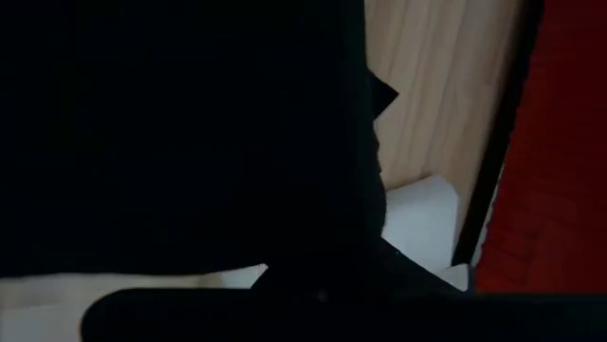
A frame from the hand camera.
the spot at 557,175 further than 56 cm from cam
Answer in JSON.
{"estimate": false}
